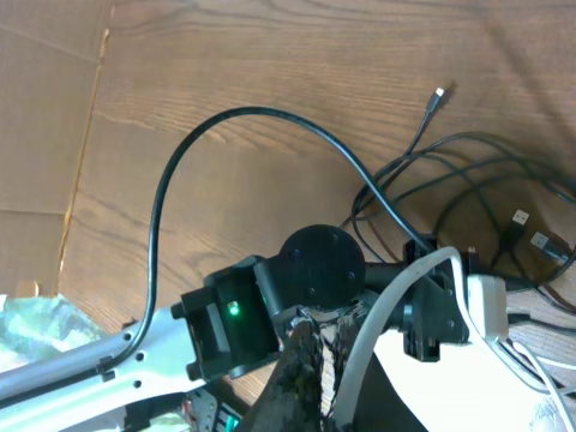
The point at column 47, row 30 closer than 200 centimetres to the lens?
Yes
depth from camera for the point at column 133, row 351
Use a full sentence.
The point at column 133, row 351 lies at roughly 28.4 centimetres from the camera.
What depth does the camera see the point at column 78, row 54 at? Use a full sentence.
Seen from the camera, the point at column 78, row 54 lies at a depth of 95.6 centimetres.
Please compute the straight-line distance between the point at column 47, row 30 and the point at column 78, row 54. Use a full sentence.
The 3D distance between the point at column 47, row 30 and the point at column 78, row 54 comes to 7.2 centimetres.
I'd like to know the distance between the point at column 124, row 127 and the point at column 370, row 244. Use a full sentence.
Going straight from the point at column 124, row 127 to the point at column 370, row 244 covers 65.8 centimetres.
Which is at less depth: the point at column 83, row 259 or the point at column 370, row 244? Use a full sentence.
Weighing the point at column 83, row 259 against the point at column 370, row 244 for camera distance, the nearer is the point at column 370, row 244.
